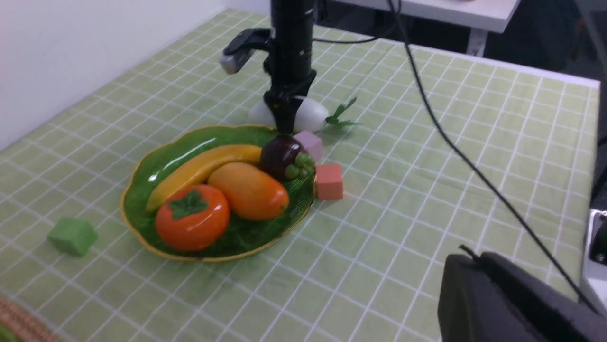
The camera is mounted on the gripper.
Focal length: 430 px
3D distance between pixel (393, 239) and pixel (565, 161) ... 286 mm.
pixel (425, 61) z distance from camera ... 823 mm.
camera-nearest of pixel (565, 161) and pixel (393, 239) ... Pixel (393, 239).
